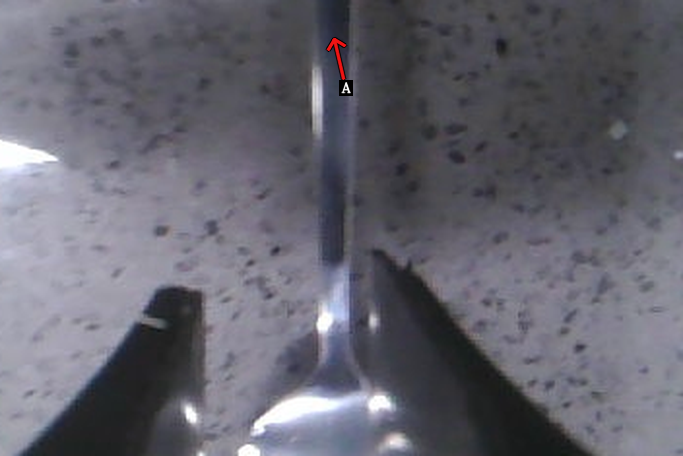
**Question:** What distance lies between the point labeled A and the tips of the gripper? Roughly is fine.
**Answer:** The point labeled A sits 0.06 m from the gripper's fingertips.

